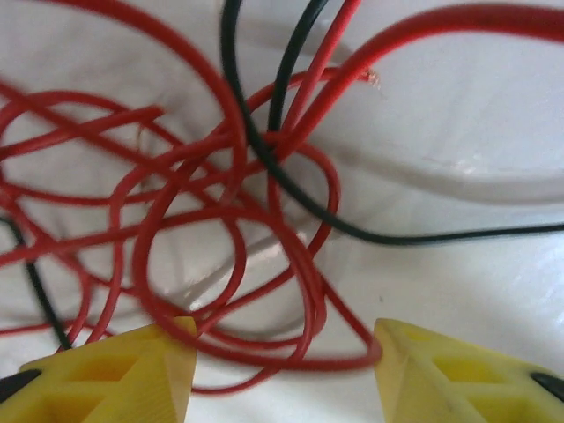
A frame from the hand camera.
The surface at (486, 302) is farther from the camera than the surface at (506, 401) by 5.2 centimetres.
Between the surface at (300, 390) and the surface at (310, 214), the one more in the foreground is the surface at (310, 214).
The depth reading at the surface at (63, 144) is 10.2 centimetres.
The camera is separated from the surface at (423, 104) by 8.7 centimetres.
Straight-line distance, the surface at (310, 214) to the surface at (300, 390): 8.0 centimetres.
